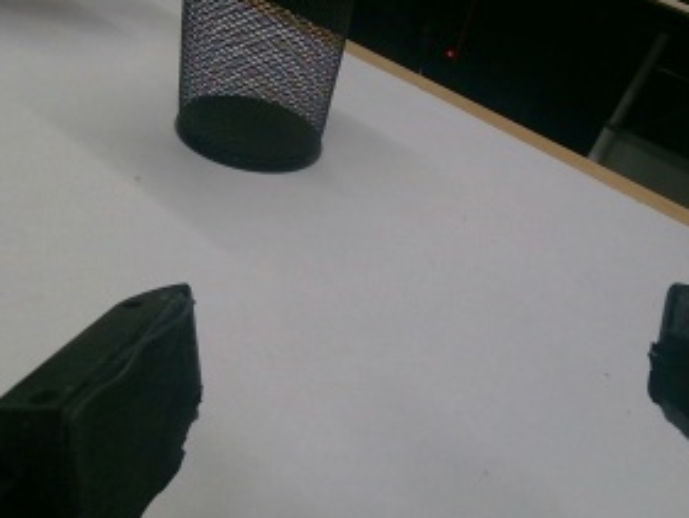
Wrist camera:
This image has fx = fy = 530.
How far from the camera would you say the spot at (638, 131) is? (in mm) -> 1526 millimetres
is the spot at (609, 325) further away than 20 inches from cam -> nope
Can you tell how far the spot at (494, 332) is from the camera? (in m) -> 0.227 metres
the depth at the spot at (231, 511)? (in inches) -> 5.7 inches
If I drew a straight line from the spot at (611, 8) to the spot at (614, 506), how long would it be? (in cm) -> 112.2 centimetres
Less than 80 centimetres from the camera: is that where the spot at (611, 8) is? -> nope
